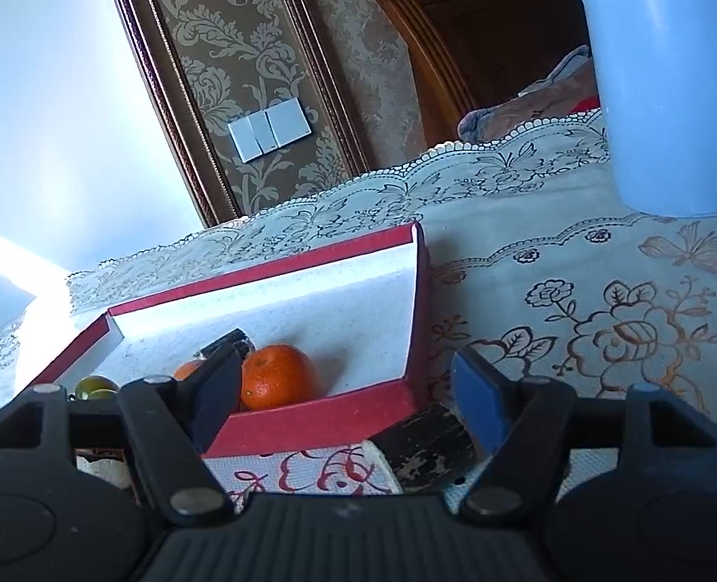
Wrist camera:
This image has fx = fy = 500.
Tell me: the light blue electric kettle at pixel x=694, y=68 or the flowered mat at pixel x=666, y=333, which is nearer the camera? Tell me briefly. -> Pretty sure it's the flowered mat.
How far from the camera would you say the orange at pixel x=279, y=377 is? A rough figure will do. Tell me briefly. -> Around 26 cm.
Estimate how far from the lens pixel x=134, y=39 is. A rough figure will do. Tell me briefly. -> It's roughly 84 cm from the lens.
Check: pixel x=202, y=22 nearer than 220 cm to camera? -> Yes.
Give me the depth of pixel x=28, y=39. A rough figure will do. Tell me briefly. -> The depth is 78 cm.
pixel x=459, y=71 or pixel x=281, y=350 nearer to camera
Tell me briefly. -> Looks like pixel x=281, y=350.
